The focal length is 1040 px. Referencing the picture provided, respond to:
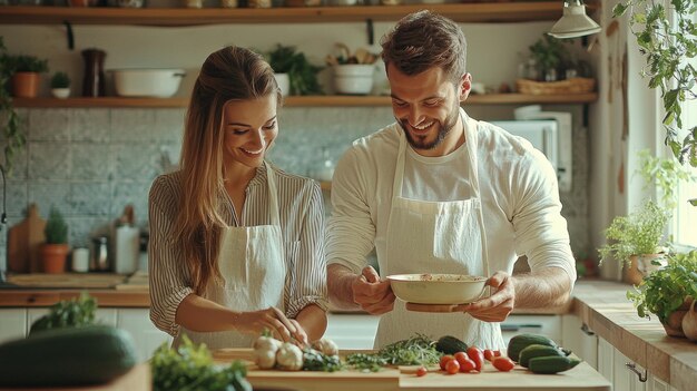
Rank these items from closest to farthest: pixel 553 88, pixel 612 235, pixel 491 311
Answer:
pixel 491 311 < pixel 612 235 < pixel 553 88

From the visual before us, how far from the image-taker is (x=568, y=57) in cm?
553

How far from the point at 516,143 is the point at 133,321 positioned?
2.45m

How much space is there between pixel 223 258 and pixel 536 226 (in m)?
0.87

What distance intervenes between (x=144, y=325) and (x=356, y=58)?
1772 mm

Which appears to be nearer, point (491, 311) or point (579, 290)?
point (491, 311)

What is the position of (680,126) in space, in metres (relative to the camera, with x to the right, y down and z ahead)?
(1.01, -0.21, 3.14)

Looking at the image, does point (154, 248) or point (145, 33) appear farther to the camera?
point (145, 33)

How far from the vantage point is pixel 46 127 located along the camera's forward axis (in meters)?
5.73

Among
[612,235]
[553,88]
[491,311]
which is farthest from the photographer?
[553,88]

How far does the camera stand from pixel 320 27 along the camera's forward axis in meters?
5.66

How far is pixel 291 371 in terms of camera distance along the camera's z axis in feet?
7.74

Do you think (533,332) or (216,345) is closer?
(216,345)

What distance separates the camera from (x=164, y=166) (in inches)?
223

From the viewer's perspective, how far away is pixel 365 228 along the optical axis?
3.05 meters

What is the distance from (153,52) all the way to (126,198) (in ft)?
2.68

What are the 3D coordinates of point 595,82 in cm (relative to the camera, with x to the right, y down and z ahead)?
(127, -58, 536)

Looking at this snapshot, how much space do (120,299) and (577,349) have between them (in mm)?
2111

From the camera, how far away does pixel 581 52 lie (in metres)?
5.53

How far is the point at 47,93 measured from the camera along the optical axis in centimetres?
575

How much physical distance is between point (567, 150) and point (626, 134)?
54 cm

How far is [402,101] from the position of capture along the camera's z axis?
109 inches

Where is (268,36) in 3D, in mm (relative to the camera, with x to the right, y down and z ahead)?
(-434, -868, 5656)
